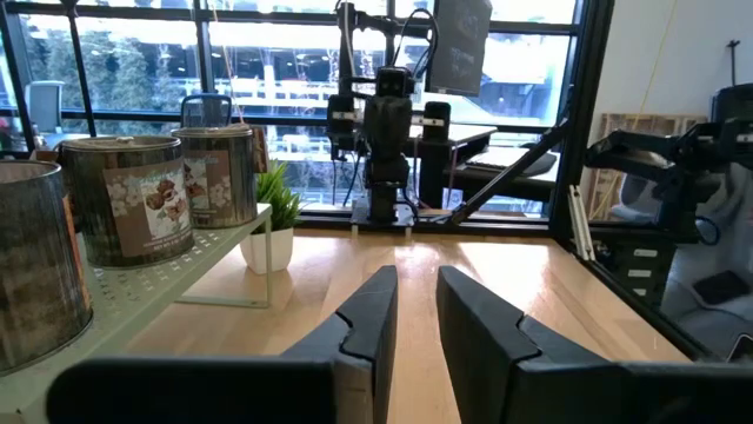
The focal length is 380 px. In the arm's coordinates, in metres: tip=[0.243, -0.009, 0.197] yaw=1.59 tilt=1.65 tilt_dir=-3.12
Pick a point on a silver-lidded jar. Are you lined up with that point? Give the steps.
Silver-lidded jar: at (45, 307)
Going straight down, the gripper lands: below the image
Error right in the image ≈ -0.170 m
Error up in the image ≈ 0.063 m
Image right, in the arm's axes = (cos(yaw), sin(yaw)) = (cos(1.59), sin(1.59)) = (-0.019, 1.000)
Image up, in the arm's axes = (-sin(yaw), cos(yaw)) = (-1.000, -0.019)
Move = error right × image right + error up × image up = -0.170 × (-0.019, 1.000) + 0.063 × (-1.000, -0.019) = (-0.060, -0.171) m
Target = tip + move = (0.243, -0.009) + (-0.060, -0.171) = (0.183, -0.180) m
Length of the move = √((-0.060)² + (-0.171)²) = 0.181 m
Lined up (within 0.02 m)? 0.181 ≥ 0.02, so no
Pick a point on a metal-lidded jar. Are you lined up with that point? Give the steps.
Metal-lidded jar: at (218, 147)
Going straight down, the gripper lands: below the image
Error right in the image ≈ -0.163 m
Error up in the image ≈ 0.260 m
Image right, in the arm's axes = (cos(yaw), sin(yaw)) = (cos(1.59), sin(1.59)) = (-0.019, 1.000)
Image up, in the arm's axes = (-sin(yaw), cos(yaw)) = (-1.000, -0.019)
Move = error right × image right + error up × image up = -0.163 × (-0.019, 1.000) + 0.260 × (-1.000, -0.019) = (-0.257, -0.168) m
Target = tip + move = (0.243, -0.009) + (-0.257, -0.168) = (-0.014, -0.177) m
Length of the move = √((-0.257)² + (-0.168)²) = 0.307 m
Lined up (within 0.02 m)? 0.307 ≥ 0.02, so no
